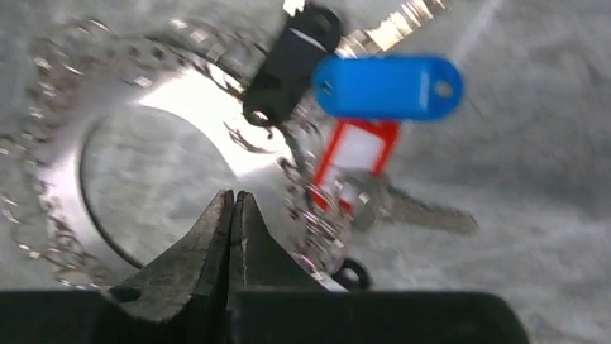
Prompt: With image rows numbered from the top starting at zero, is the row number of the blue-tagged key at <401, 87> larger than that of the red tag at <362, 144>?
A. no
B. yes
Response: A.

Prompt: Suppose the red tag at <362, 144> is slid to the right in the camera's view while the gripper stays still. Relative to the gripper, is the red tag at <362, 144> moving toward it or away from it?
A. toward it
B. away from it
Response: B.

